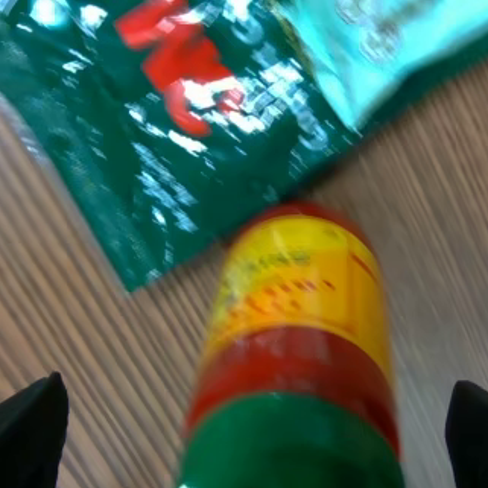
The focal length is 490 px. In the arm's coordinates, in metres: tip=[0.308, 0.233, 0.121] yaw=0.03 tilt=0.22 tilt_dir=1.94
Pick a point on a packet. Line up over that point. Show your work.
Packet: at (151, 52)
Spot straight below the gripper: (255, 404)
Offset right in the picture ≈ -0.052 m
Offset up in the picture ≈ 0.079 m
Picture right, in the arm's axes = (cos(yaw), sin(yaw)) = (cos(0.03), sin(0.03)) = (1.000, 0.030)
Picture up, in the arm's axes = (-sin(yaw), cos(yaw)) = (-0.030, 1.000)
Move = offset right × picture right + offset up × picture up = -0.052 × (1.000, 0.030) + 0.079 × (-0.030, 1.000) = (-0.054, 0.077) m
Target = tip + move = (0.308, 0.233) + (-0.054, 0.077) = (0.254, 0.310) m
Length of the move = √((-0.054)² + 0.077²) = 0.094 m
Lined up already (within 0.02 m)? 0.094 ≥ 0.02, so no
